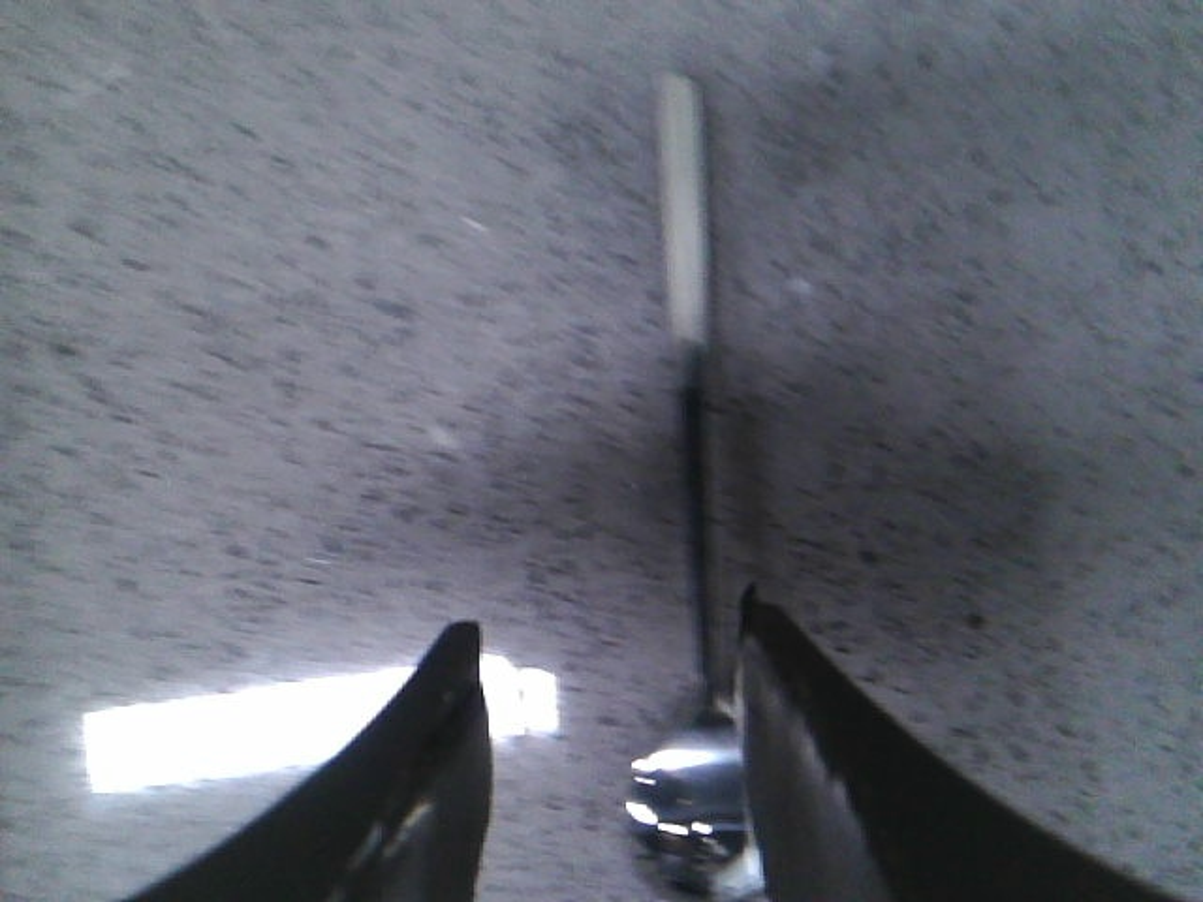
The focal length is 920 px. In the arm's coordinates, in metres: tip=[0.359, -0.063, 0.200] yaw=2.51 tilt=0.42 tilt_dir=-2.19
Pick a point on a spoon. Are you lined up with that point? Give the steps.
Spoon: at (687, 788)
Spot straight below the gripper: (618, 597)
Gap right in the picture ≈ 0.014 m
Gap up in the picture ≈ -0.042 m
Picture right, in the arm's axes = (cos(yaw), sin(yaw)) = (cos(2.51), sin(2.51)) = (-0.807, 0.590)
Picture up, in the arm's axes = (-sin(yaw), cos(yaw)) = (-0.590, -0.807)
Move = gap right × picture right + gap up × picture up = 0.014 × (-0.807, 0.590) + (-0.042) × (-0.590, -0.807) = (0.013, 0.042) m
Goal = tip + move = (0.359, -0.063) + (0.013, 0.042) = (0.372, -0.021) m
Length of the move = √(0.013² + 0.042²) = 0.044 m
Lined up (within 0.02 m)? 0.044 ≥ 0.02, so no
